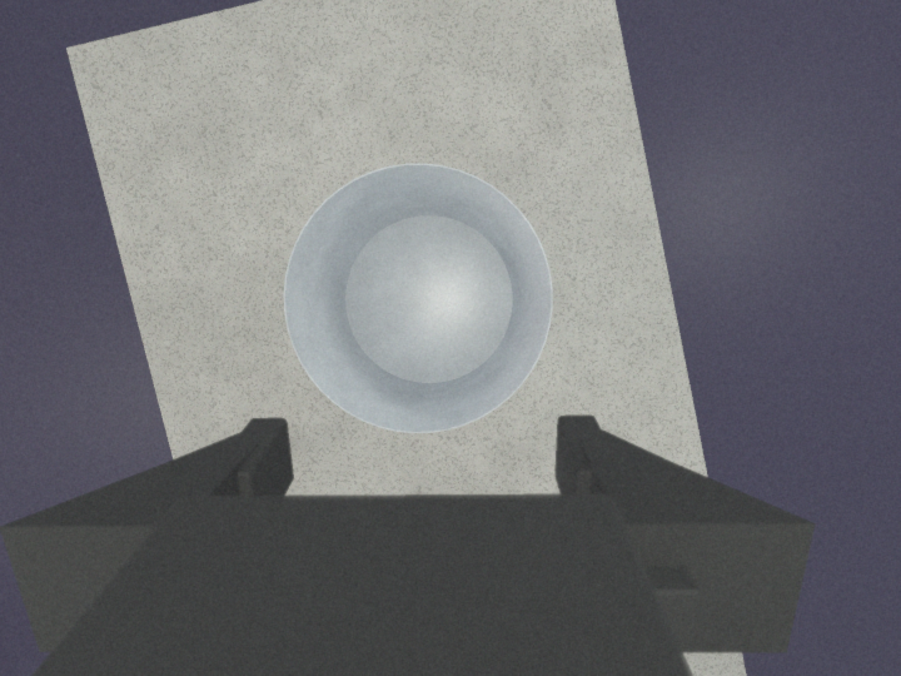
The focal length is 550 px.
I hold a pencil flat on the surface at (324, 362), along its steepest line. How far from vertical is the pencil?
About 5 deg.

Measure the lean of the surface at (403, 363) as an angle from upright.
About 90 deg.

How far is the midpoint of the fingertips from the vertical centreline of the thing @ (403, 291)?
About 4.2 cm.

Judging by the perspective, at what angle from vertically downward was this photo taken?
About 4 deg.

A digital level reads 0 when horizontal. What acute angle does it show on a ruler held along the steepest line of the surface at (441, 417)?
About 85 deg.

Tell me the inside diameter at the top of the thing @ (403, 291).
About 20.7 cm.

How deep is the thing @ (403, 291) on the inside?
About 15.9 cm.

